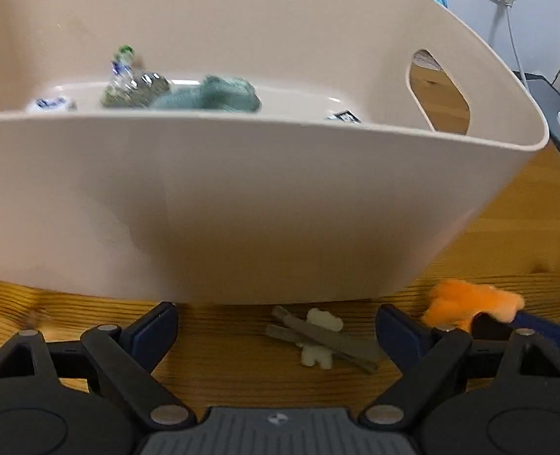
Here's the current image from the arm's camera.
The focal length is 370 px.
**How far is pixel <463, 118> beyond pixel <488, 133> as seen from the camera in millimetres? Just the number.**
185

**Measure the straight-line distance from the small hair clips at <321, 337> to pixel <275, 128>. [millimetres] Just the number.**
117

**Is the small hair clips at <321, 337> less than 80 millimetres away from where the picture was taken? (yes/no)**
no

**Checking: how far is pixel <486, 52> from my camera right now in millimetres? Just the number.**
141

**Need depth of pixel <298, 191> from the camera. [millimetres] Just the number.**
93

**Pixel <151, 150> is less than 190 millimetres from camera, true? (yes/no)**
yes

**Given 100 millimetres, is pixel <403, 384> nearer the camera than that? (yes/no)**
yes

